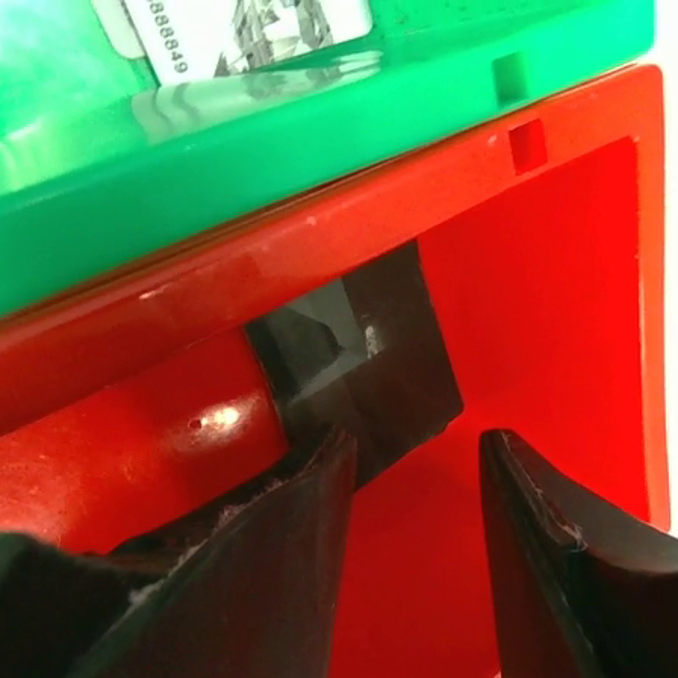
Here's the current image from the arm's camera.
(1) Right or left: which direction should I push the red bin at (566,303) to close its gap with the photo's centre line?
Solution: left
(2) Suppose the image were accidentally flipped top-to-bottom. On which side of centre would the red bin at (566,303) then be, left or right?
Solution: right
